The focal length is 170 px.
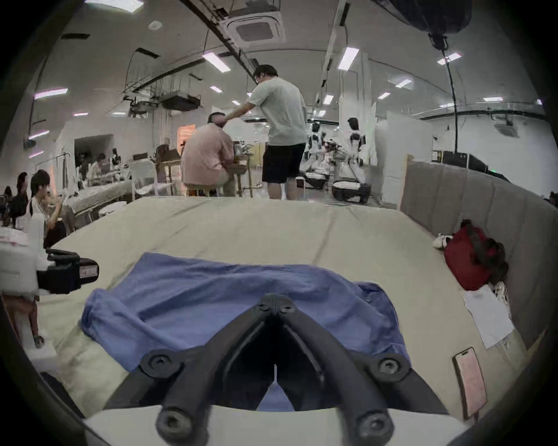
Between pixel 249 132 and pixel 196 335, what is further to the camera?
pixel 249 132

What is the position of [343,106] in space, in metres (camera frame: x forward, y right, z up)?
(4.429, 2.205, 3.982)

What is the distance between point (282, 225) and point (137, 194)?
5.983ft

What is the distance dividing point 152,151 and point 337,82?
830.4 cm

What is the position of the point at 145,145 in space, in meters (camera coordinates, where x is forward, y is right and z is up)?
(5.029, -5.709, 3.347)

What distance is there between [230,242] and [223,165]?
4.166ft

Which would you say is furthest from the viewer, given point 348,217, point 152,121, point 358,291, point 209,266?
point 152,121

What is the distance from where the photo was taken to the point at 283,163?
143.2 centimetres

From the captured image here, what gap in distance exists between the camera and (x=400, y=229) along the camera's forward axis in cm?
63.7

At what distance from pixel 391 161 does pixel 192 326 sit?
3.265 meters

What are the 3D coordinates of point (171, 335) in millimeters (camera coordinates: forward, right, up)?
(199, -184, -192)

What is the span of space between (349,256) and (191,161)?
4.699 ft

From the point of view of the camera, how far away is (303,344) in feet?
0.202

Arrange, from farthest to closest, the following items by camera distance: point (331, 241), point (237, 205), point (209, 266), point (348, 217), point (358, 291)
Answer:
point (237, 205) → point (348, 217) → point (331, 241) → point (209, 266) → point (358, 291)

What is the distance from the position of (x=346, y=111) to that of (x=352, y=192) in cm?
391.0

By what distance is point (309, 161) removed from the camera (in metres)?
3.536

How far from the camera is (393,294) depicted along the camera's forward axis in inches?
12.02

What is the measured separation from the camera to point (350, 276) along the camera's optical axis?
376mm

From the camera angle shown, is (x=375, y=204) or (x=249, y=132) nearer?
(x=375, y=204)

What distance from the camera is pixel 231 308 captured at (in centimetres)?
27.9

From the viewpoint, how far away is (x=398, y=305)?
10.77 inches

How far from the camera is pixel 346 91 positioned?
4.160 meters

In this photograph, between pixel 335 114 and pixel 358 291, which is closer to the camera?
pixel 358 291
